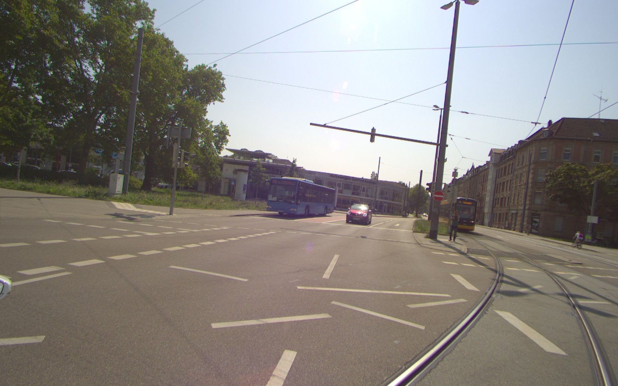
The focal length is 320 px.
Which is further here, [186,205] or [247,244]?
[186,205]

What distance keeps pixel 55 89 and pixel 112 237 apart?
2785 cm

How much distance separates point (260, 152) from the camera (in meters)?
71.5

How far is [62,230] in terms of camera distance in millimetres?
7980

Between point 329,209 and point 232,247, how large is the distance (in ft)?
82.3

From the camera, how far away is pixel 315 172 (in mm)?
67391

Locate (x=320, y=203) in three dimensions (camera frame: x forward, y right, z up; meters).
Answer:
(29.60, 0.92, -0.13)

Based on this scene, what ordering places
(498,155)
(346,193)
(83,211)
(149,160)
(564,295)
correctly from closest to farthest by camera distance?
(564,295), (83,211), (149,160), (346,193), (498,155)

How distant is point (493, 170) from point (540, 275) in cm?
7725

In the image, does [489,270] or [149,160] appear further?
[149,160]

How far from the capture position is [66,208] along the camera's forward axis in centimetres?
1257

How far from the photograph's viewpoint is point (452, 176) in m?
23.8

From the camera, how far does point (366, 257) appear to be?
895 centimetres

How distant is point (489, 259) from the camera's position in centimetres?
1254

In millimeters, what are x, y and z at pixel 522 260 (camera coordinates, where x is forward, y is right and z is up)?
(13897, 9301, -2467)

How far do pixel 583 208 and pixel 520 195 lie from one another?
1451cm

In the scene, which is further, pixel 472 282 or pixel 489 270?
pixel 489 270

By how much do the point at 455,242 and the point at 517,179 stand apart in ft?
178

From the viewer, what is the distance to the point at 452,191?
23.9 meters

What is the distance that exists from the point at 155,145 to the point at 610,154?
64737 millimetres

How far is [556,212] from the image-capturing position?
166ft

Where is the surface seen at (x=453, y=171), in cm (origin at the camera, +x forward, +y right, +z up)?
(2395, 1077, 218)

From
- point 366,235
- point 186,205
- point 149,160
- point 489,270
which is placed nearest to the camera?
point 489,270
